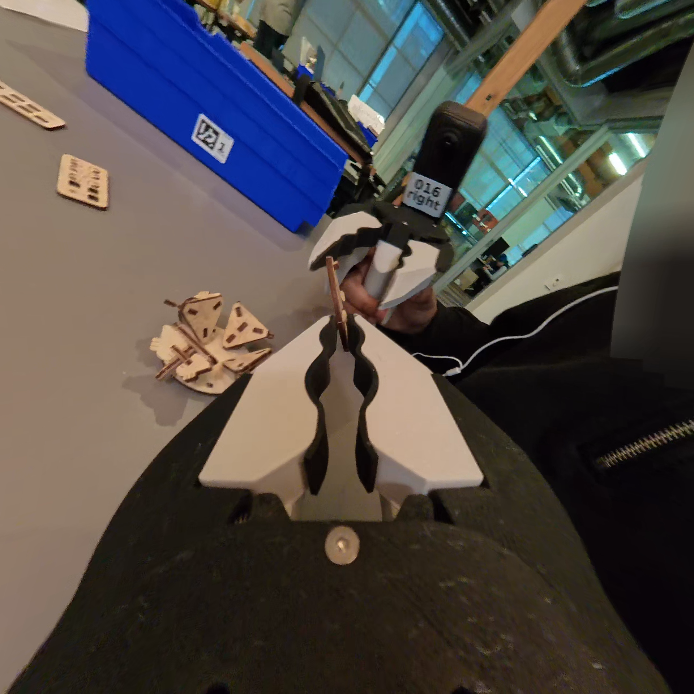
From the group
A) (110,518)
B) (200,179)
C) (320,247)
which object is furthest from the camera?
(200,179)

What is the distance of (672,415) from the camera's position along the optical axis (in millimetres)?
170

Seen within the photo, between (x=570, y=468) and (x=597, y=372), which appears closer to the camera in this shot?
(x=570, y=468)

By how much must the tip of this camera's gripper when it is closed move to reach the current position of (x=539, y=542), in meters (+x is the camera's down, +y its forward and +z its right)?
(0.051, -0.098, 0.036)

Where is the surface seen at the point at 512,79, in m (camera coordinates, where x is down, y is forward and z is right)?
(-1.920, 2.088, 1.189)

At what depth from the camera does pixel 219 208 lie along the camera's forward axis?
1.022 ft

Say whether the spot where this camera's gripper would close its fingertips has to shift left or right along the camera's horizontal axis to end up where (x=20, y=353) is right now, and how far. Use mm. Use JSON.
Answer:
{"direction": "left", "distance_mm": 137}

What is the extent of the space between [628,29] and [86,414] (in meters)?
4.068

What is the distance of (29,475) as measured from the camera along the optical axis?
4.03 inches

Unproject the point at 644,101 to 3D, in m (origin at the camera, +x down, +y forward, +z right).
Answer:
(-2.189, 2.591, 2.646)

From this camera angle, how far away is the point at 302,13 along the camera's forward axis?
15.093 feet

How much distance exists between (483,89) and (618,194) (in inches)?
52.43

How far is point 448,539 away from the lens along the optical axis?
51mm

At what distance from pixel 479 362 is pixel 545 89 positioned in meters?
5.531

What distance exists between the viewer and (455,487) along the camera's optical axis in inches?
2.50

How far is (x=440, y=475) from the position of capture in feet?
0.216

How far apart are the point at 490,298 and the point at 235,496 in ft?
10.446

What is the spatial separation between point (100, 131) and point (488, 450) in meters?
0.385

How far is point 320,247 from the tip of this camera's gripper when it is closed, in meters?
0.056

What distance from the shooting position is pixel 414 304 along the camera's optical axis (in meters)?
0.292

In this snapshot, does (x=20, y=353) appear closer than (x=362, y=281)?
Yes

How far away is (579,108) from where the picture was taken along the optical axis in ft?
10.270

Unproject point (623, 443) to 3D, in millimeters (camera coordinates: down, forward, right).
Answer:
(60, 179, 170)

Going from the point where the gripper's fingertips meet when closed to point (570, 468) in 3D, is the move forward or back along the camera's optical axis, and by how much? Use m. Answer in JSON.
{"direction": "forward", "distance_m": 0.039}

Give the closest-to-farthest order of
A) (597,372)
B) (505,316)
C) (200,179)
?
(597,372) → (200,179) → (505,316)

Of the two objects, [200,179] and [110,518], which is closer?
[110,518]

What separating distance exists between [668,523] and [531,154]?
253.20 inches
